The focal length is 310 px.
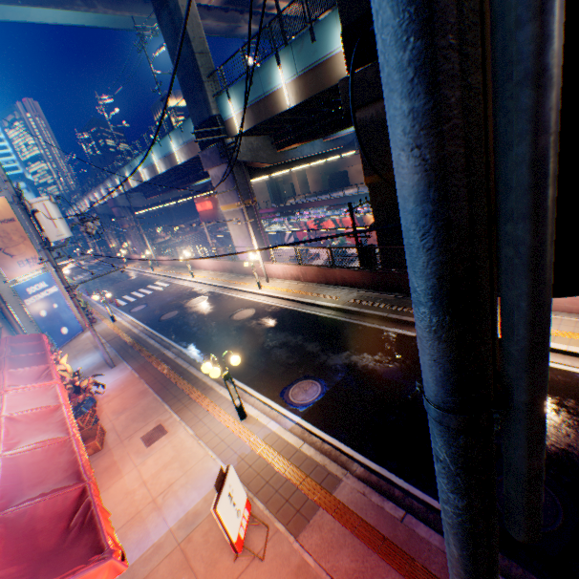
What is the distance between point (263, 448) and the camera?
792cm

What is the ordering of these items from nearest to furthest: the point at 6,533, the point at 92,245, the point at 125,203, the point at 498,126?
the point at 498,126 → the point at 6,533 → the point at 125,203 → the point at 92,245

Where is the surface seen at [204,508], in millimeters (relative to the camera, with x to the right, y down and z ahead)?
(-1872, 4870, 6854)

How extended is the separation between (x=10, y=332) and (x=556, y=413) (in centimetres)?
1792

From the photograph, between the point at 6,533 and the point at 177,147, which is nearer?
the point at 6,533

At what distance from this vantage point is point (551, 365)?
317 inches

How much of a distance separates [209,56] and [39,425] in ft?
75.1

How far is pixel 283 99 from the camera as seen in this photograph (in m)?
16.6

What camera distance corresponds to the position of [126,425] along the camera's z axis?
34.0ft

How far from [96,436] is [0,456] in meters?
6.90

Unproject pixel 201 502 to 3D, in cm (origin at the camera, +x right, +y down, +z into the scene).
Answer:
(-201, 484, 703)

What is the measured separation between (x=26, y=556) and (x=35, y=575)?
0.97 feet

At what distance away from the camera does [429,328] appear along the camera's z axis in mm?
867

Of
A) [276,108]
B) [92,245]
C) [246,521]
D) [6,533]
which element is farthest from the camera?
[92,245]

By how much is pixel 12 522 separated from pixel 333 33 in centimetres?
1745

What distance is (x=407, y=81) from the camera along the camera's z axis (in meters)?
0.64

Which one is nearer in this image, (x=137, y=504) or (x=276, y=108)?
(x=137, y=504)

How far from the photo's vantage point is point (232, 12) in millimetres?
35612

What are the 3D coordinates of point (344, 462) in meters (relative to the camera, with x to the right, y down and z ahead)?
(1.29, 4.05, 7.14)

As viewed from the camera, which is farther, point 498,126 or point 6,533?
point 6,533

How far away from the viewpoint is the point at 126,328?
19370mm

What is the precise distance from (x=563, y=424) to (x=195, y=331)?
1495cm

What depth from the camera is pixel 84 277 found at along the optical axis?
45660 mm
